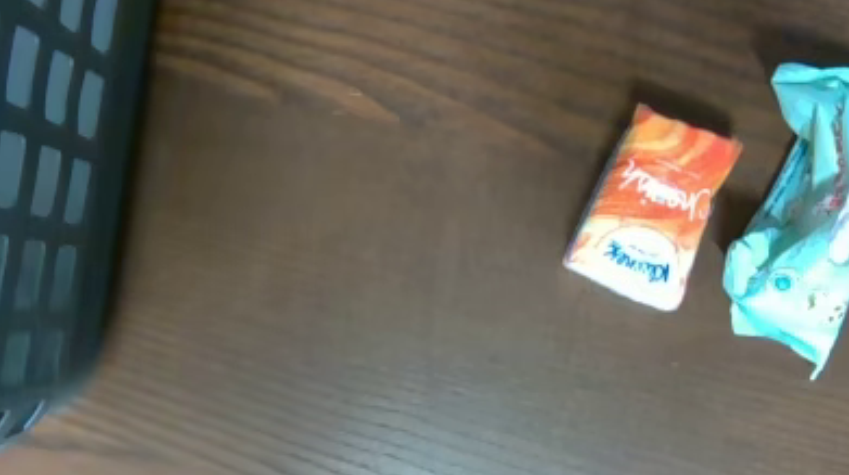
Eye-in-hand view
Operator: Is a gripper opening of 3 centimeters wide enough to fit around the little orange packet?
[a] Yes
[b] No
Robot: b
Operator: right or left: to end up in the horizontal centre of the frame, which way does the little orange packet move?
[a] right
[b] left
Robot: b
